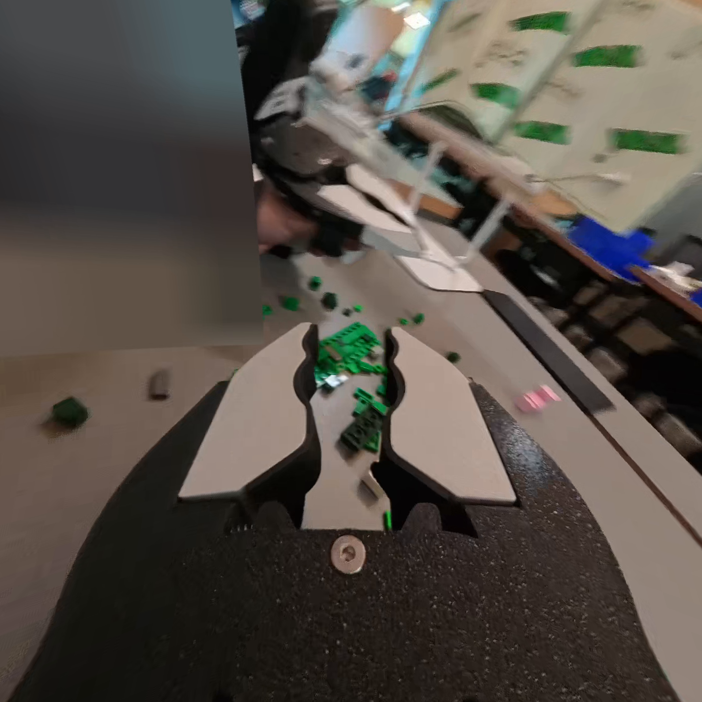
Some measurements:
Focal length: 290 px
1. Which is nearer in depth, point <34, 406> or point <329, 339>?
Between point <34, 406> and point <329, 339>, the one that comes first in depth is point <34, 406>.
2. If I'm looking through this camera, how far away is point <177, 477>? Round it.
Point <177, 477> lies at roughly 0.07 meters from the camera.
3. Please estimate how far point <329, 339> lies from point <596, 201>. Round it.
The actual distance between point <329, 339> and point <596, 201> is close to 0.35 meters.
4. Hey, which is nearer the camera, point <572, 433> or point <504, 244>?
Comparing point <572, 433> with point <504, 244>, the nearer to the camera is point <572, 433>.
5. So is point <596, 201> further from the camera than 0.69 meters, would you say?
no
6. How long would a straight line from point <572, 433> to point <504, 244> be? Round it.
The Euclidean distance from point <572, 433> to point <504, 244> measures 2.82 meters.
7. What distance separates point <478, 484> from the camera? Round it.
Point <478, 484> sits 0.06 meters from the camera.
8. Estimate the true distance between point <34, 406> and point <478, 484>. Round it.
The direct distance between point <34, 406> and point <478, 484> works out to 0.19 meters.
